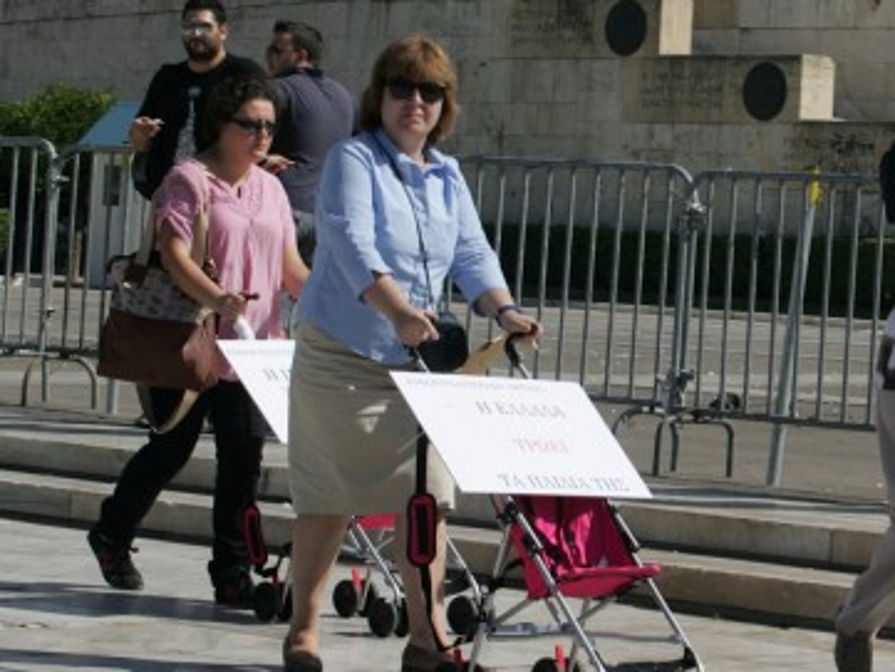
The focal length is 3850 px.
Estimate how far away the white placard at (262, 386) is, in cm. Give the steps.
Opposite edges: (280, 338), (281, 444)
Physical span: about 33.0 cm
Span in the image = sqrt((281 - 280)^2 + (444 - 338)^2) = 106 px
Depth = focal length * physical span / span in the image = 3850 * 33.0 / 106 = 1198.6 cm
